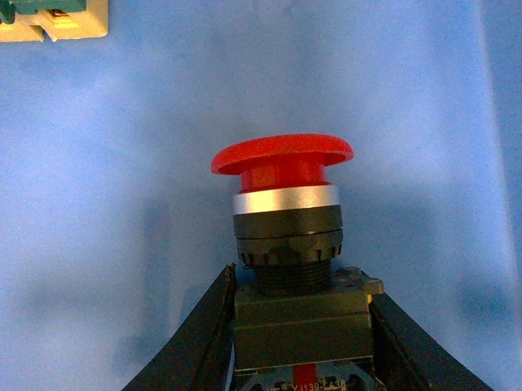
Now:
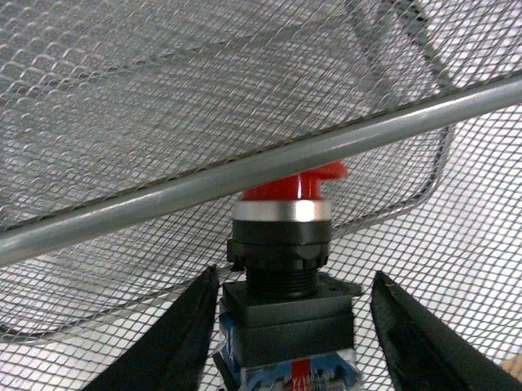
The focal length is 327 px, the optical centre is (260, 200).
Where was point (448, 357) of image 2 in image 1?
on the gripper
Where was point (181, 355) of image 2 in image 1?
on the gripper
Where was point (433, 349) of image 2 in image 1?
on the gripper
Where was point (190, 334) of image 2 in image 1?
on the gripper
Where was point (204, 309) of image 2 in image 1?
on the gripper
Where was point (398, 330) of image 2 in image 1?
on the gripper
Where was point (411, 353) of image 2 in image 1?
on the gripper
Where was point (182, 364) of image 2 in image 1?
on the gripper
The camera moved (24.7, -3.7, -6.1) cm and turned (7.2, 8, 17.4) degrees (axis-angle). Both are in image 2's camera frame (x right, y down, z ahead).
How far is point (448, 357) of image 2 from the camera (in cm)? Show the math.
Match in image 1: it moves with the camera, so can't triangulate
Depth by eye ~ 6.6 cm
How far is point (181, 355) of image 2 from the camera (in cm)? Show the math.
Match in image 1: it moves with the camera, so can't triangulate
Depth by eye ~ 7.0 cm
